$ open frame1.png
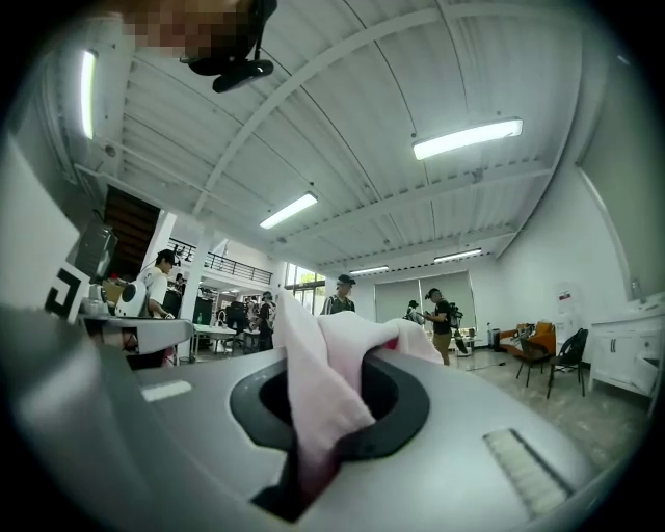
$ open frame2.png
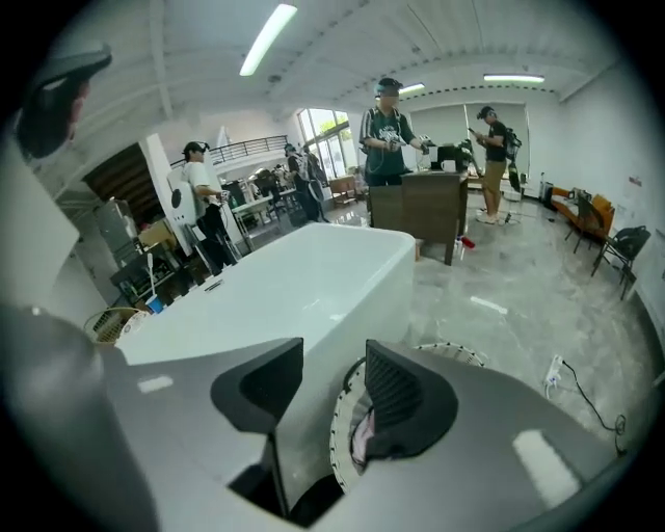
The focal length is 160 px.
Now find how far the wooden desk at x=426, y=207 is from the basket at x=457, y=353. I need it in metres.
About 1.14 meters
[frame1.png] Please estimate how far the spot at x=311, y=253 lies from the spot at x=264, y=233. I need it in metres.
About 1.32 meters
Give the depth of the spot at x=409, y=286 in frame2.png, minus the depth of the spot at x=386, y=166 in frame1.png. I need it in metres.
-1.03 meters
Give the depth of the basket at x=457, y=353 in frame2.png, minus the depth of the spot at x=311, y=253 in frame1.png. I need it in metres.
-3.77 meters
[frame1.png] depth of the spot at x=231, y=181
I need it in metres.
About 1.81 meters
